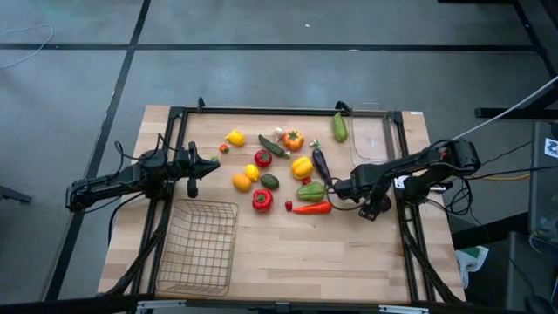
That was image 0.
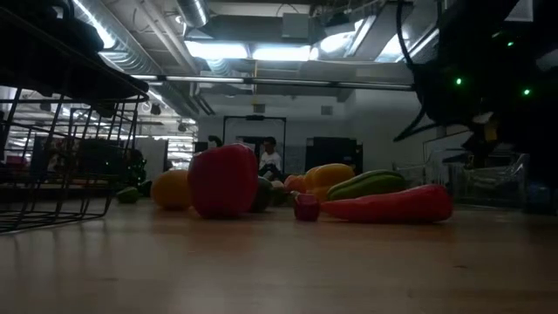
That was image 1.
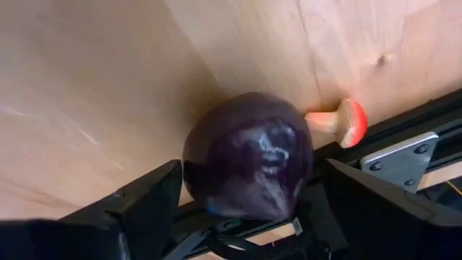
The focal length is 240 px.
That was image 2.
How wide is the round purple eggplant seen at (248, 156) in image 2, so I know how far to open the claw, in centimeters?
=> 6.4 centimeters
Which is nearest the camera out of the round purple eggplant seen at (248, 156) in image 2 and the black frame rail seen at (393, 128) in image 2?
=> The round purple eggplant
